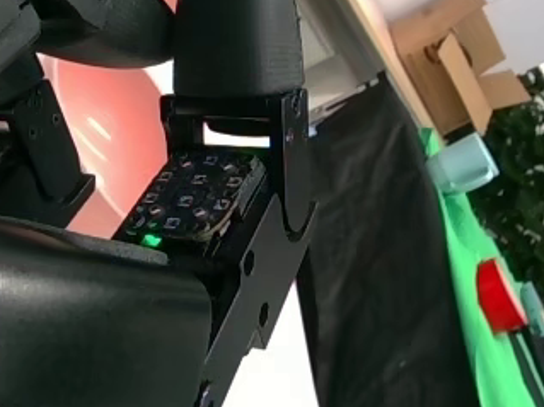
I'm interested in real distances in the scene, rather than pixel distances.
The straight-line distance between the point at (437,118) and the point at (360,346) is 4 feet.
The range from the camera to the point at (445,36) is 6 feet.
Along the camera's viewing axis, the point at (437,118) is 7 feet out.
